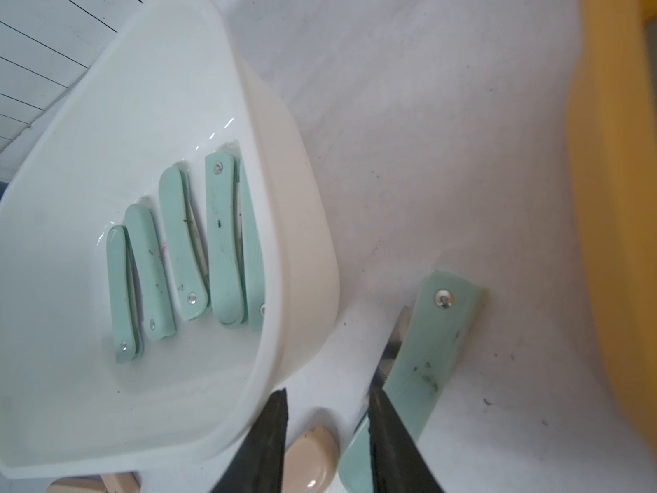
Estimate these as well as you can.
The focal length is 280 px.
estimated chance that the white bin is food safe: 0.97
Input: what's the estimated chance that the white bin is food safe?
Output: 0.97
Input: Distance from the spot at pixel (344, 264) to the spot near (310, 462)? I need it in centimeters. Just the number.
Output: 8.1
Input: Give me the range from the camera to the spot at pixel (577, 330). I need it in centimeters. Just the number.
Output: 9.0
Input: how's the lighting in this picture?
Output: it's fairly soft and a bit dim, with a few small shiny highlights on the bin.
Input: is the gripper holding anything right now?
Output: it doesn't look like it's gripping anything, though its dark fingertips are right by a mint-green folding knife.
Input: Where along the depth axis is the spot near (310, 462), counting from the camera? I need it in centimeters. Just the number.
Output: 11.9
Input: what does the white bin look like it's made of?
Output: it looks like smooth, glossy plastic.
